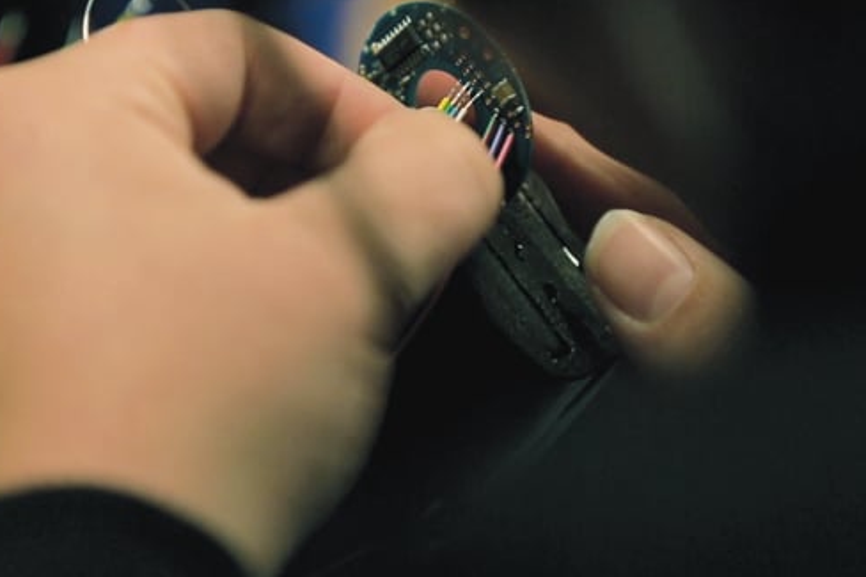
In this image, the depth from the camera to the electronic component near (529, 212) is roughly 23.2 centimetres.
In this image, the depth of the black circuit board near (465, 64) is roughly 23.1 centimetres.
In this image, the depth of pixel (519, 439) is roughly 24.6 centimetres.
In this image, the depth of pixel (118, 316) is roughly 17.7 centimetres.
